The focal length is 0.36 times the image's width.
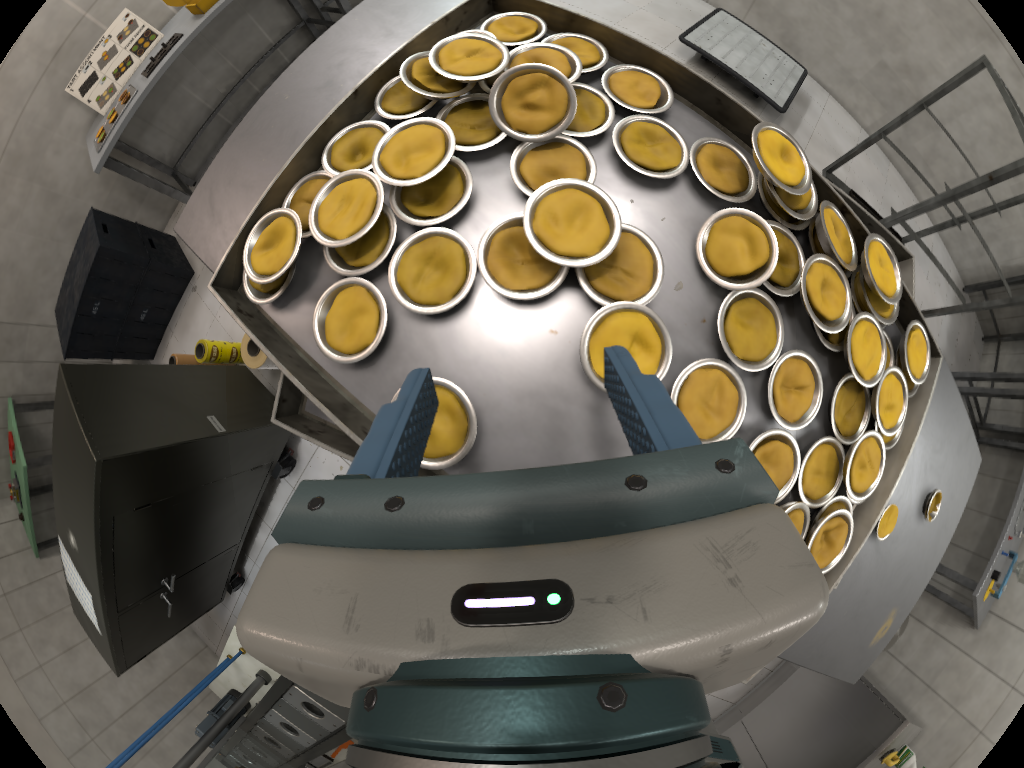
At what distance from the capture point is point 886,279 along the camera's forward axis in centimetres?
18.5

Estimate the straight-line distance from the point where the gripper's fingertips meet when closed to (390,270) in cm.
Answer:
14.1

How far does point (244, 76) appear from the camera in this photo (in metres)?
1.065

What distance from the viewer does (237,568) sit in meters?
1.347

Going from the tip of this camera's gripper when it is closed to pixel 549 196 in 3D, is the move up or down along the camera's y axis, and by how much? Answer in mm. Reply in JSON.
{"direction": "up", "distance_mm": 119}

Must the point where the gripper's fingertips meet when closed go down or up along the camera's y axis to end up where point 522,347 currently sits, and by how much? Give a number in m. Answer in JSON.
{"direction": "up", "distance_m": 0.022}

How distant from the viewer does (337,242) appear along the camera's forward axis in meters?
0.224

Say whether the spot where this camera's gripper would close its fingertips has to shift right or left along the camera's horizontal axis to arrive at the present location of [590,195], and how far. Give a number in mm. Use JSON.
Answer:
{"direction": "right", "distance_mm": 50}

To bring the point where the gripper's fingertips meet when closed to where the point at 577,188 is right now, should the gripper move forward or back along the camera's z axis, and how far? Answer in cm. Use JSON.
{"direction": "forward", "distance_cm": 5.2}

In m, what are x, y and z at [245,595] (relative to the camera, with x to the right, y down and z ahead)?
(-1.436, 1.140, 1.352)

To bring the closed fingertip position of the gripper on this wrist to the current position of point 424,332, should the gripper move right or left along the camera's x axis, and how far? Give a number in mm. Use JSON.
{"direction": "left", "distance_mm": 66}

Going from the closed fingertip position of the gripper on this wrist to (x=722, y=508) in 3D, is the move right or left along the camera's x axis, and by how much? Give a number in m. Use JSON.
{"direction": "right", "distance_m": 0.037}

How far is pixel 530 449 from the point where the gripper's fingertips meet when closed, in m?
0.103

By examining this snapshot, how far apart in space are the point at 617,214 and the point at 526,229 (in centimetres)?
6.1

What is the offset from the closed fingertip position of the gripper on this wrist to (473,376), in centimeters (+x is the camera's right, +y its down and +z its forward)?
(-3.0, -0.2, 9.0)

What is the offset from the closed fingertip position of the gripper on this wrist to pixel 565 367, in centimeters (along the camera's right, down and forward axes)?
(3.4, -0.8, 8.7)

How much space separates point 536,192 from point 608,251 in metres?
0.061

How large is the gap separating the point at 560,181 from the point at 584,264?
61mm

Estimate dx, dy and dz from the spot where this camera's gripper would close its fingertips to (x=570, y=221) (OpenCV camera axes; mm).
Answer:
(35, -102, 54)

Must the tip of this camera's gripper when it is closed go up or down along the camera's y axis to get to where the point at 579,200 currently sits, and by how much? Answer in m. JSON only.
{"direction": "up", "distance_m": 0.117}
